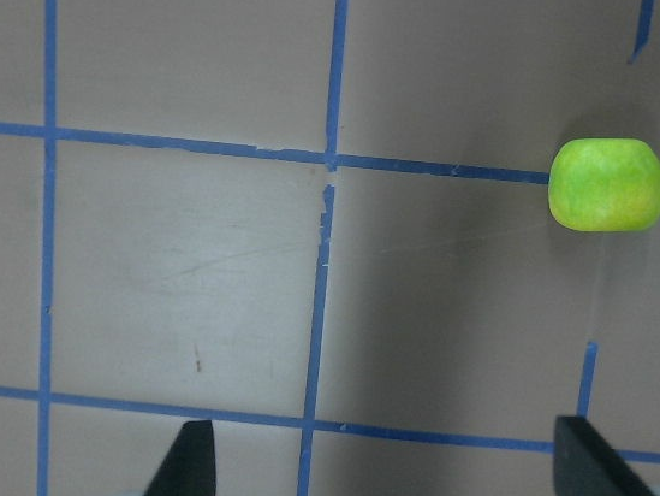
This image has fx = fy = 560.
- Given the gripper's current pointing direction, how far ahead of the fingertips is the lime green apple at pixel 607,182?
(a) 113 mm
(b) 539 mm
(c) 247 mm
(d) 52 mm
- (c)
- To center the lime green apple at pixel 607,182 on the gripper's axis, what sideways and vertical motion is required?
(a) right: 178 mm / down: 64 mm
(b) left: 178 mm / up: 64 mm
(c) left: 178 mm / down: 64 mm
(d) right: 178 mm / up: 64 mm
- (d)
